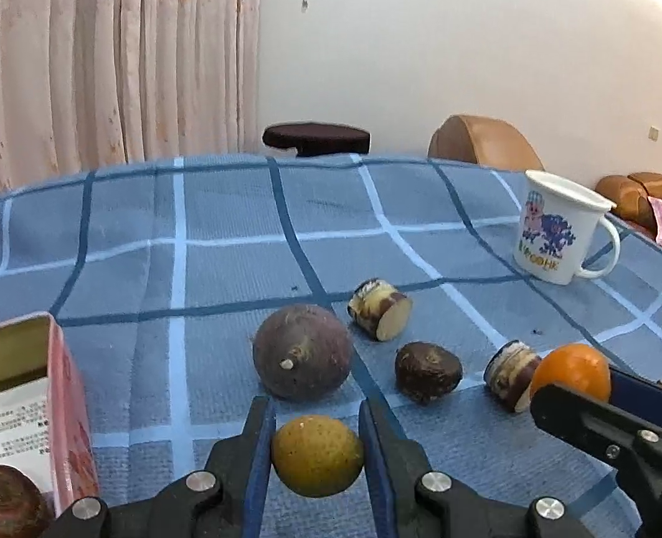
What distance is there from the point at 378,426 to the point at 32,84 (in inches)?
51.46

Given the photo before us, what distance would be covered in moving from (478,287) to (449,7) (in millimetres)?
2431

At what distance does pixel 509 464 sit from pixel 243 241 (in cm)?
28.0

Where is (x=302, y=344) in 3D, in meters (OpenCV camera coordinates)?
(-0.013, 0.034, 0.172)

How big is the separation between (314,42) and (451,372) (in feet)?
8.45

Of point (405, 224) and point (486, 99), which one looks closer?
point (405, 224)

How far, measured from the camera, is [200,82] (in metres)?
1.81

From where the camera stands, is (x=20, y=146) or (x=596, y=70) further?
(x=596, y=70)

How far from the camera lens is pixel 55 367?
5.35 inches

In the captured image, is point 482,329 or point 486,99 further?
point 486,99

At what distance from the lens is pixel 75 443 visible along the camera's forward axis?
0.12m

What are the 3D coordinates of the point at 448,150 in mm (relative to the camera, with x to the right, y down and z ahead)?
(536, -552, 1647)

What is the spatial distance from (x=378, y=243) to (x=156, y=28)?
5.200ft

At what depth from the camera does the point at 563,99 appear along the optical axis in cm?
201.6

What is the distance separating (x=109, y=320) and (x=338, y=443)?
211mm

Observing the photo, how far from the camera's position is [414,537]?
0.06m

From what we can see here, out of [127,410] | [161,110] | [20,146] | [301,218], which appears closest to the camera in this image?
[127,410]

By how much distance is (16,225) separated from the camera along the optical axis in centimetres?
30.6

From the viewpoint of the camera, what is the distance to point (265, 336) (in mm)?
180

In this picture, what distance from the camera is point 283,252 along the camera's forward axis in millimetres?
338

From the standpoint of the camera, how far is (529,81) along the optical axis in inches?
80.08

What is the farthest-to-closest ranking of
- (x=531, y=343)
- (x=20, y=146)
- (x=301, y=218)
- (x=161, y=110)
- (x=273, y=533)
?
(x=161, y=110)
(x=20, y=146)
(x=301, y=218)
(x=531, y=343)
(x=273, y=533)

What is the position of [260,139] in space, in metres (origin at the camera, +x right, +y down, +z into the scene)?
(-0.478, -0.906, 2.516)
